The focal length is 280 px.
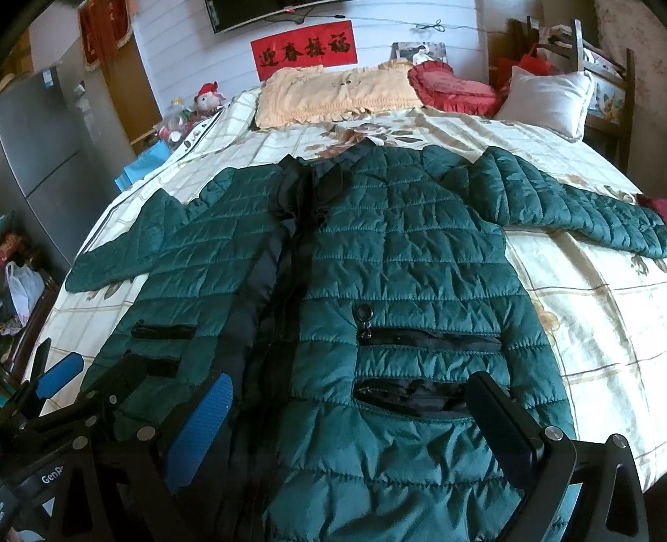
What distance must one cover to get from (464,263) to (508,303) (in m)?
0.059

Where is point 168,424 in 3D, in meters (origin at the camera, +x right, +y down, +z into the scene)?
(-0.051, 0.045, 0.064)

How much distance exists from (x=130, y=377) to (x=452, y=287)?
0.790ft

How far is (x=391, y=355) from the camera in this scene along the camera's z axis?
0.183 metres

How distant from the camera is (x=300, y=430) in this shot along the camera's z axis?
15.0 centimetres

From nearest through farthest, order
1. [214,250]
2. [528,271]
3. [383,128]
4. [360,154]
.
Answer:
[528,271], [214,250], [360,154], [383,128]

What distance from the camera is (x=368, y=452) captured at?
0.448 feet

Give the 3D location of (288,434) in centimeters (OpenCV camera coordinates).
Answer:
(-2.9, 10.1, 14.9)

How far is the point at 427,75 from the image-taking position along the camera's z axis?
36.39 inches

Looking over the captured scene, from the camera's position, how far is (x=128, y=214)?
1.925 feet

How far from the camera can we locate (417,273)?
0.233 metres

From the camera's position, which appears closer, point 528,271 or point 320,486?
point 320,486

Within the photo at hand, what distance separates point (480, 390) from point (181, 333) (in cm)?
25.1

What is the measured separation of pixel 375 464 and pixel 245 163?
2.148ft

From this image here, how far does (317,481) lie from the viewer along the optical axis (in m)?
0.126

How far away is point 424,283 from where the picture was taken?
0.225 m

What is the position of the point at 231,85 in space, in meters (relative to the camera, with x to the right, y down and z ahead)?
(-0.529, -0.968, 1.123)

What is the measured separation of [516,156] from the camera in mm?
320

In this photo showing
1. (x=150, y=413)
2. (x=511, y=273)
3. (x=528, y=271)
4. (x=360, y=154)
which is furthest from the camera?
(x=360, y=154)

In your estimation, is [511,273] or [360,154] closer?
[511,273]

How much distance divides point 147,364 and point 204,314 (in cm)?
8.0

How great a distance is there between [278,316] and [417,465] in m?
0.157

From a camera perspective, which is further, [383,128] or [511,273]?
[383,128]
